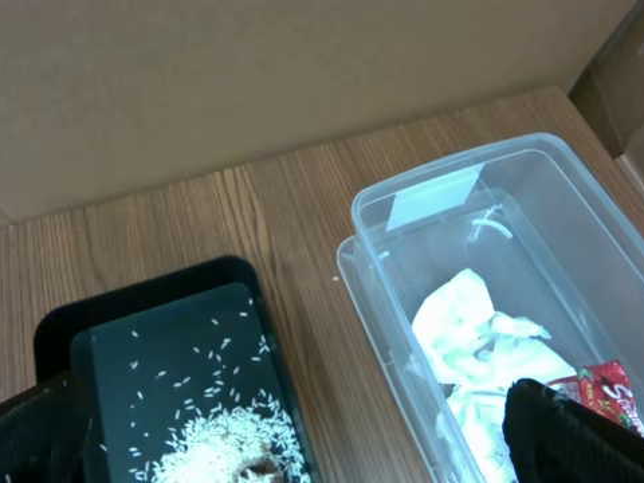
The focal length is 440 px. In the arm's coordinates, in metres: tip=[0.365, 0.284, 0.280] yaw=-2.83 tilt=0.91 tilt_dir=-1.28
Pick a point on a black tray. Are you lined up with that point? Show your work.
Black tray: at (144, 322)
Where the gripper would land if lowered vertically: (289, 437)
Gap right in the image ≈ -0.134 m
Gap up in the image ≈ 0.095 m
Image right, in the arm's axes = (cos(yaw), sin(yaw)) = (cos(-2.83), sin(-2.83)) = (-0.952, -0.307)
Image up, in the arm's axes = (-sin(yaw), cos(yaw)) = (0.307, -0.952)
Move = gap right × image right + gap up × image up = -0.134 × (-0.952, -0.307) + 0.095 × (0.307, -0.952) = (0.157, -0.049) m
Target = tip + move = (0.365, 0.284) + (0.157, -0.049) = (0.522, 0.235) m
Length of the move = √(0.157² + (-0.049)²) = 0.164 m
Lined up (within 0.02 m)? 0.164 ≥ 0.02, so no
